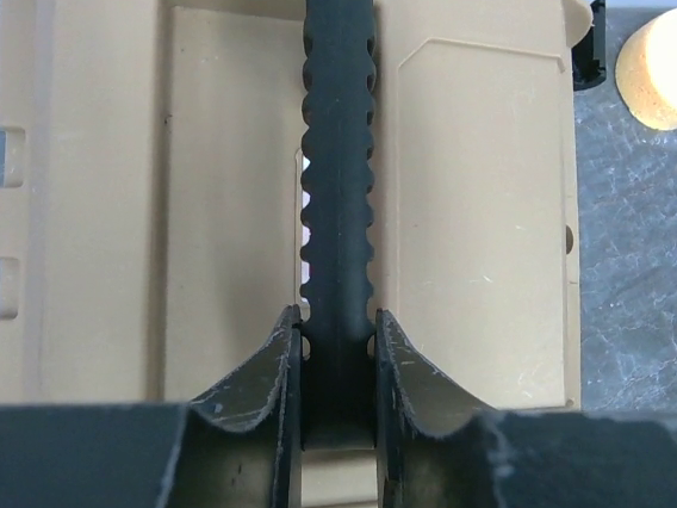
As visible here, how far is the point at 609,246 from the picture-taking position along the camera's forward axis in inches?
17.52

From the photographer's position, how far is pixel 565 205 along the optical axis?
0.193 metres

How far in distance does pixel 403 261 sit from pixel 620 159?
0.395m

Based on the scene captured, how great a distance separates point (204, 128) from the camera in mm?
174

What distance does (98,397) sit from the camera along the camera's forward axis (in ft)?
0.497

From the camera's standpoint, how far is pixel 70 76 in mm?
155

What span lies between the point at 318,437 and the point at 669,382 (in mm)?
470

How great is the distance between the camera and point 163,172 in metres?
0.169

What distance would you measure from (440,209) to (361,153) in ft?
0.180

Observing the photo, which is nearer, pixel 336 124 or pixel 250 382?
pixel 250 382

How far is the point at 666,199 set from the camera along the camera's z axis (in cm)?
46.4

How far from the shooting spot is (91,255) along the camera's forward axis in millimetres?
154

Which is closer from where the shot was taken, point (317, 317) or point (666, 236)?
point (317, 317)

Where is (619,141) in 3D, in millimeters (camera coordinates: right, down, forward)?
(280, -112, 456)

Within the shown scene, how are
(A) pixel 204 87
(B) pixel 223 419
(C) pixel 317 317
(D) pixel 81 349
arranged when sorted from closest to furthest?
1. (B) pixel 223 419
2. (C) pixel 317 317
3. (D) pixel 81 349
4. (A) pixel 204 87

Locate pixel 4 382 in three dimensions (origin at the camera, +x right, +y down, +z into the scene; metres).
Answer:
(-0.111, 0.043, 0.156)

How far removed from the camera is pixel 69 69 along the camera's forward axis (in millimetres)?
155

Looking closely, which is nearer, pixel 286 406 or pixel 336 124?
pixel 286 406

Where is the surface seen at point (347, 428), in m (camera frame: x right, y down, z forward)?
(0.002, 0.048, 0.127)

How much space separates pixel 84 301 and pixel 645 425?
0.526ft

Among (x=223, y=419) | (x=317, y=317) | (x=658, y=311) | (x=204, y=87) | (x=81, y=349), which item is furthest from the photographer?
(x=658, y=311)

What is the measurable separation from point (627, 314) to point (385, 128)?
39.3 centimetres

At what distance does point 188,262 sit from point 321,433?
3.17 inches
